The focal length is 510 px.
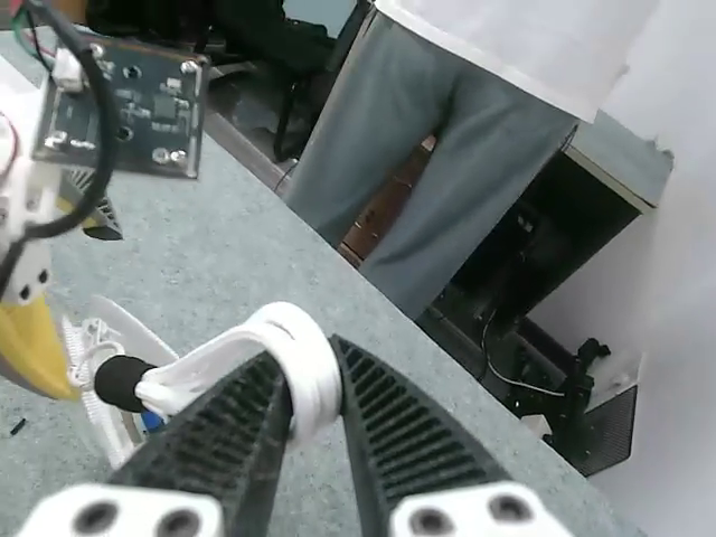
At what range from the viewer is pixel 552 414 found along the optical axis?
4.908 feet

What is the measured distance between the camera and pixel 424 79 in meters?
0.838

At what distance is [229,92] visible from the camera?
1921 mm

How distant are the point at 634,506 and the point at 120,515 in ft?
3.940

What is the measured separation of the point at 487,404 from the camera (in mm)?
566

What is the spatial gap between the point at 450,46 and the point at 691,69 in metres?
1.013

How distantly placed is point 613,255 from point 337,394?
1677 mm

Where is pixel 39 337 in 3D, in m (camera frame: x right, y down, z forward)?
(-0.126, 0.030, 0.207)

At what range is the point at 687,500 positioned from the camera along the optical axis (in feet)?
2.961

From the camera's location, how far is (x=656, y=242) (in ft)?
4.910

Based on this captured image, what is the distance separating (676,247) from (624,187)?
0.365 m

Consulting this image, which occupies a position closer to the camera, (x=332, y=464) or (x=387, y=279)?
(x=332, y=464)

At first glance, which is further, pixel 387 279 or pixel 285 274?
pixel 387 279

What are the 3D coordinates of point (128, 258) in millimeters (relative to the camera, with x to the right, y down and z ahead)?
(-212, -3, 487)

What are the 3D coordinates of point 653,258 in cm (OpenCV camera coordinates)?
(89.5, -1.0, 150.6)

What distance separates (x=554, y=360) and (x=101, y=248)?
159.2 cm

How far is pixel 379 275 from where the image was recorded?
3.620ft

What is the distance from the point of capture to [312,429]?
118 millimetres

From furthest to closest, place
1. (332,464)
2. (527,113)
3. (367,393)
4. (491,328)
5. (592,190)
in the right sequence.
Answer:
(491,328)
(592,190)
(527,113)
(332,464)
(367,393)

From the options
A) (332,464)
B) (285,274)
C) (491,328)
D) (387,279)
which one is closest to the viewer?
(332,464)

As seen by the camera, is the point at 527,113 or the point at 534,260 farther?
the point at 534,260

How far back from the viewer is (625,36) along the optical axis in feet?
2.420

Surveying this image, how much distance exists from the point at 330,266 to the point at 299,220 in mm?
75
